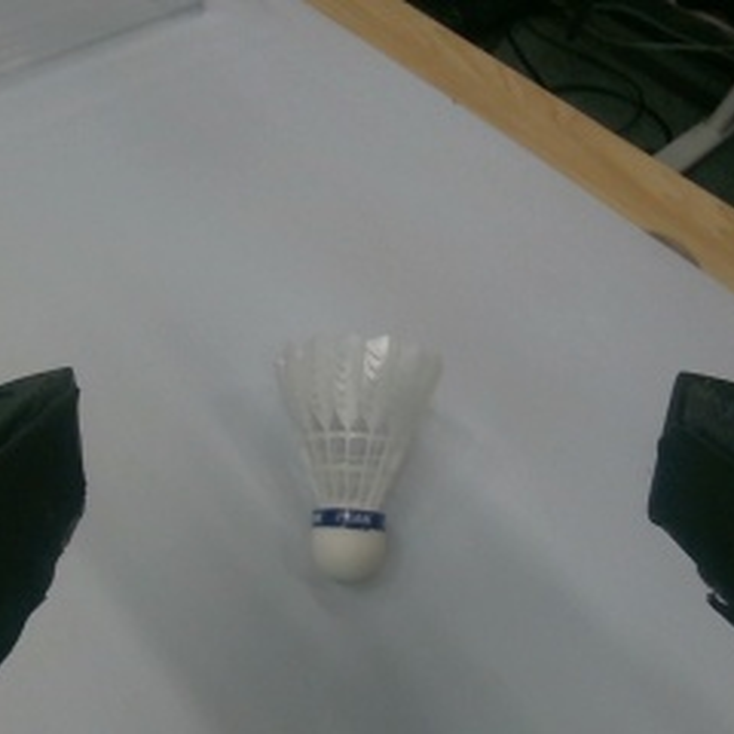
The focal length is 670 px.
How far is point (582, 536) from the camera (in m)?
0.256
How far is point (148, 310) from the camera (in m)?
0.291
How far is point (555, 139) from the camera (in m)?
0.426
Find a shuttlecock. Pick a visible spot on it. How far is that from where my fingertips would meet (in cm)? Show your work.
Where the fingertips would meet: at (351, 405), depth ≈ 11.2 cm
Shuttlecock: at (353, 451), depth ≈ 22.5 cm
Ahead = object depth − fingertip depth = 22.5 − 11.2 = 11.3 cm
Right of the fingertips ≈ 1.0 cm
Down from the fingertips ≈ 2.2 cm
Total distance = √(ahead² + right² + down²) = √(11.3² + 1.0² + 2.2²) = 11.6 cm
